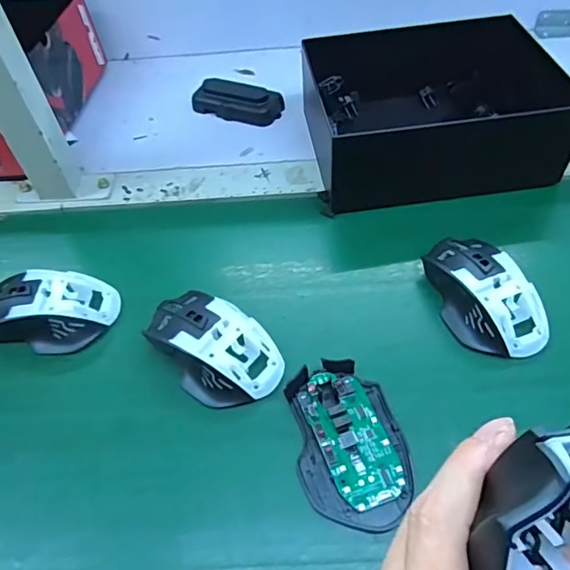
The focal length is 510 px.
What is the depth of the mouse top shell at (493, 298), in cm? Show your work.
Edges: (422, 256), (545, 346)
Real size ≈ 12.1 cm
Size in pixels = √((545 - 422)² + (346 - 256)²) = 152 px
Depth = focal length · real size / size in pixels = 510 · 12.1 / 152 = 40.6 cm
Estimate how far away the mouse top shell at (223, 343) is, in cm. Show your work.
Edges: (177, 296), (254, 401)
Real size ≈ 10.0 cm
Size in pixels = √((254 - 177)² + (401 - 296)²) = 130 px
Depth = focal length · real size / size in pixels = 510 · 10.0 / 130 = 39.2 cm
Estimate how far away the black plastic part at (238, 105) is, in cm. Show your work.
Edges: (193, 93), (283, 111)
Real size ≈ 10.8 cm
Size in pixels = √((283 - 193)² + (111 - 93)²) = 92 px
Depth = focal length · real size / size in pixels = 510 · 10.8 / 92 = 59.9 cm
